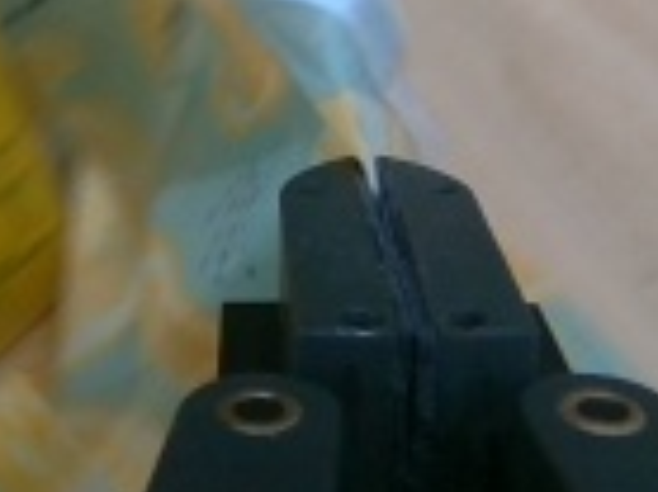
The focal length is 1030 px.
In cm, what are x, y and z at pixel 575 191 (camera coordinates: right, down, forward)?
(5.4, -1.2, 23.0)

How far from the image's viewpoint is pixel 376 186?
12.2 centimetres

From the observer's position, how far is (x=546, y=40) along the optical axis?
243mm

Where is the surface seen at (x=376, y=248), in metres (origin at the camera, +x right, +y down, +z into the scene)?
(0.004, 0.000, 0.096)

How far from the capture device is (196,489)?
0.210ft

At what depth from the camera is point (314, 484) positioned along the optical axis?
65 mm

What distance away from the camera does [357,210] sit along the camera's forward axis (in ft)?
0.35

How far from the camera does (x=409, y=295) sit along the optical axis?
0.09 meters

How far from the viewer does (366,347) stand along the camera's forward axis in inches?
3.22

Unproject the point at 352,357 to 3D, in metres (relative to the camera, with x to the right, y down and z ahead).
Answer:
(0.002, 0.009, 0.082)

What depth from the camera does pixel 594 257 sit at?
22.5 centimetres

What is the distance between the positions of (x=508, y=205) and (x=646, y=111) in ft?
0.14

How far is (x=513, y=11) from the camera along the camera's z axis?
24.5 cm
